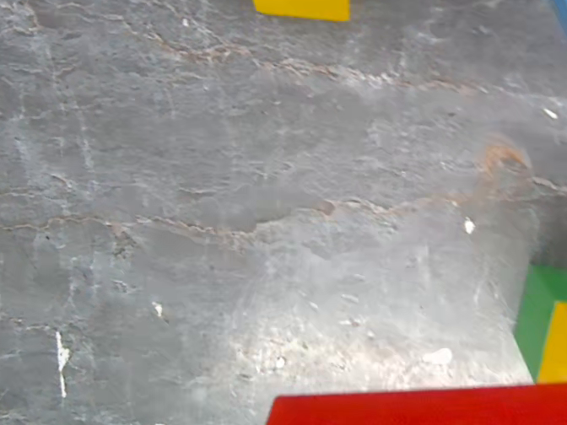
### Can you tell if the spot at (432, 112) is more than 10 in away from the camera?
nope

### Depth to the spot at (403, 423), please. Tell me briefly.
Maybe 3.5 in.

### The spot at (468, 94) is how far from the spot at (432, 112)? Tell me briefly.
Straight line: 0.6 in.

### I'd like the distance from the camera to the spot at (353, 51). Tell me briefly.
8.2 in.

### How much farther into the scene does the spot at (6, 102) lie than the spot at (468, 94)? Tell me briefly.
Close to 1.2 in.

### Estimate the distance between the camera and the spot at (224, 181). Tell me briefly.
I'd estimate 9.0 in.

